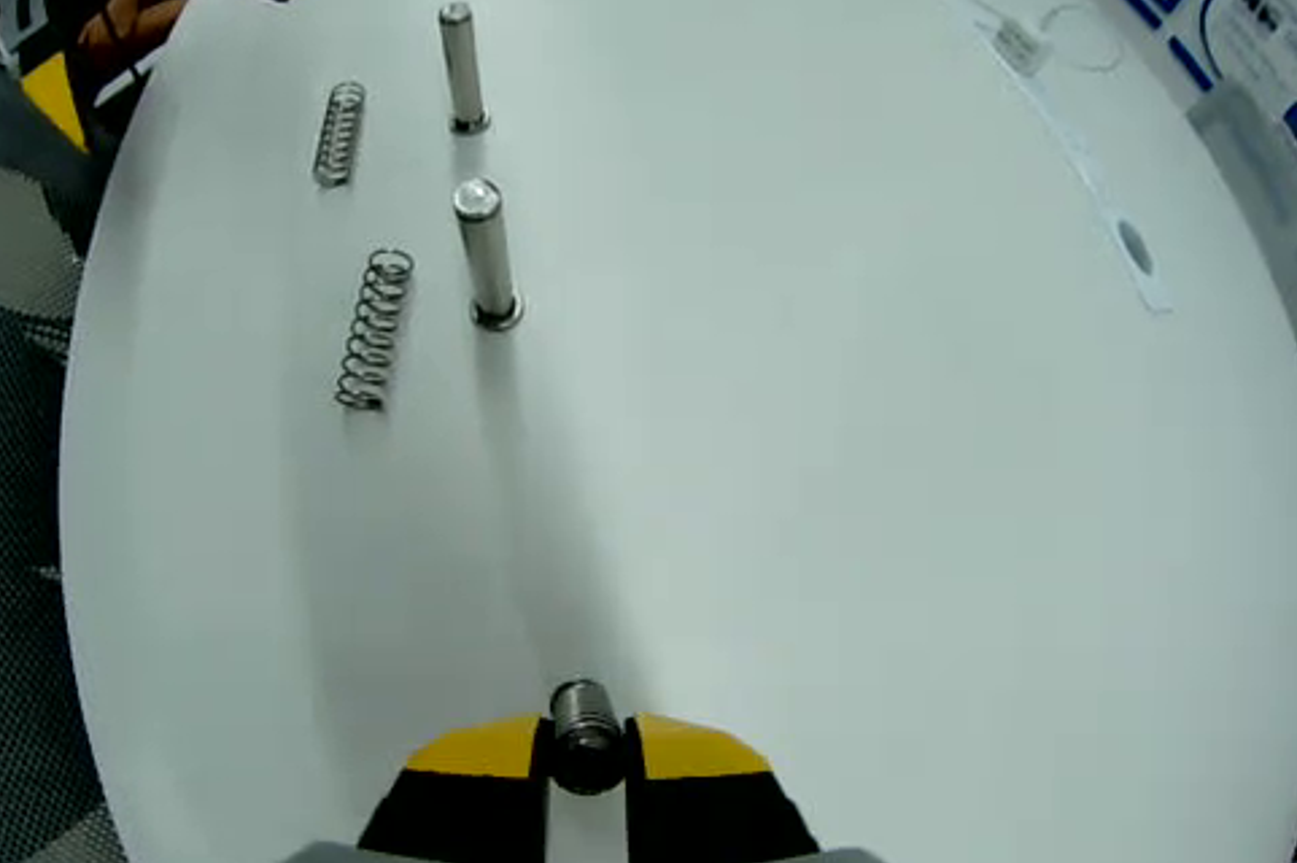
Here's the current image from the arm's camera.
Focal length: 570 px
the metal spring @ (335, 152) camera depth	185 millimeters
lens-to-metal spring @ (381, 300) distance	176 millimeters
